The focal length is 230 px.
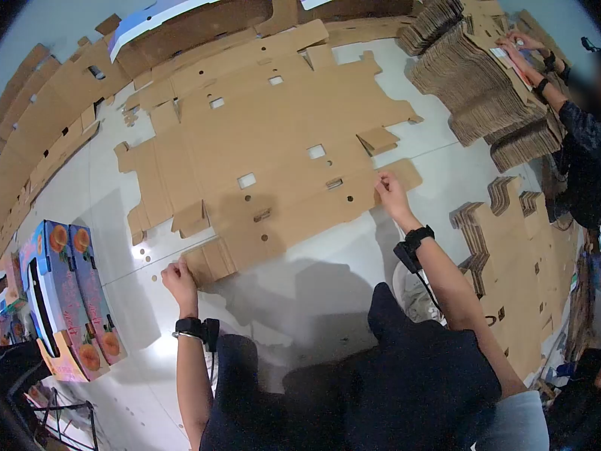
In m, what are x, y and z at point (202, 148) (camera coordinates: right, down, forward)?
(-0.247, -0.192, 0.517)

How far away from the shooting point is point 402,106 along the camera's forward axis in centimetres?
55.0

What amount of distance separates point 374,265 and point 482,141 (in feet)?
1.952

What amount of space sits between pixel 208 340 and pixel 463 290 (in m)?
0.447

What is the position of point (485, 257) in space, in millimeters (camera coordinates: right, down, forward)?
(490, 88, 462)

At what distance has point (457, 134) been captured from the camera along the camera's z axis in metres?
0.550

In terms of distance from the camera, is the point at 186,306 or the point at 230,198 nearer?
the point at 186,306

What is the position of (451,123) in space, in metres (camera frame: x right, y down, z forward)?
(0.480, -0.322, 0.563)

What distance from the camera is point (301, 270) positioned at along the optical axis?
480mm

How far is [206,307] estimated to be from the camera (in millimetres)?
470

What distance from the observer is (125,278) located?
459mm

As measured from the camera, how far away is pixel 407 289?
0.444 meters

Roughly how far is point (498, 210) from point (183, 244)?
0.840 metres

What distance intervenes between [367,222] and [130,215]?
0.578 metres

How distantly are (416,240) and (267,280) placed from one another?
308mm

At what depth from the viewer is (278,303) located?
0.473 meters

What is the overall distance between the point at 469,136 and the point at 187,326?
0.861m

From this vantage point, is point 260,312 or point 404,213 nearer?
point 404,213

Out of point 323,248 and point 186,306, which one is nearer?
point 186,306

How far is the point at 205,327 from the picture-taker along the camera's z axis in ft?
1.265

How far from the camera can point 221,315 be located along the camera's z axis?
1.533 ft
